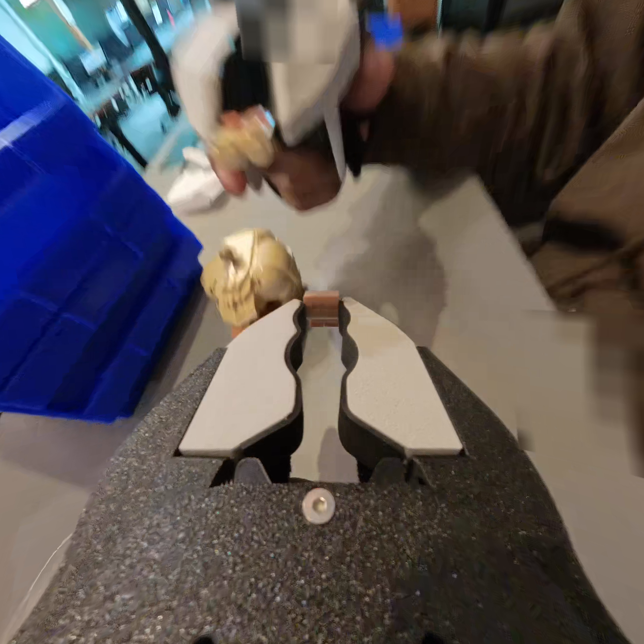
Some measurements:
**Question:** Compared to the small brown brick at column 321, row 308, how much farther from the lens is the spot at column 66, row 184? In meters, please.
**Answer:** 0.065

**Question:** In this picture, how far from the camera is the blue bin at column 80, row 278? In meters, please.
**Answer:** 0.200

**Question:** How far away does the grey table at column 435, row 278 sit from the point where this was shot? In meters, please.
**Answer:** 0.226

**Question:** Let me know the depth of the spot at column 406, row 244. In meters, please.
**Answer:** 0.256

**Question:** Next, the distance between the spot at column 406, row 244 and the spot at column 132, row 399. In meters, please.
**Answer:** 0.295

